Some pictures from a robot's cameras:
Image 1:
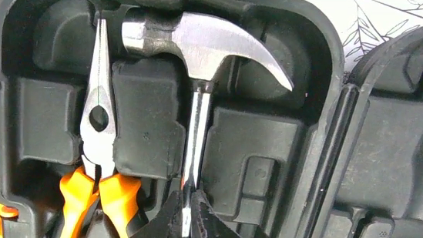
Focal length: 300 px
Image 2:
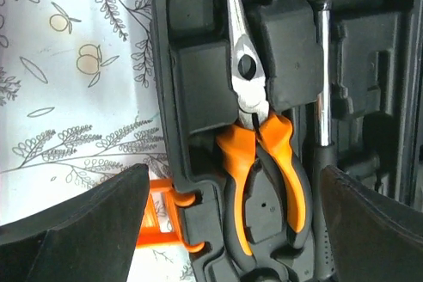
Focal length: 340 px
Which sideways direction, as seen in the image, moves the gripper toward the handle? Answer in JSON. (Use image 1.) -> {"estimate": "left"}
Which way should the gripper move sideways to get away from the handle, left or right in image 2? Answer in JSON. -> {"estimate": "left"}
